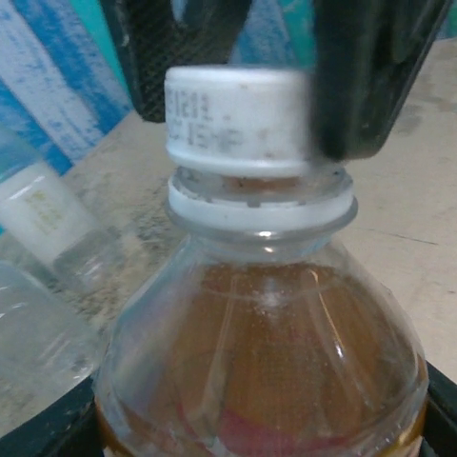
The white cap at (236, 119) has a width of 13 mm.
Of the white cap at (236, 119) and the bottle at (4, 175), nearest the camera position is the white cap.
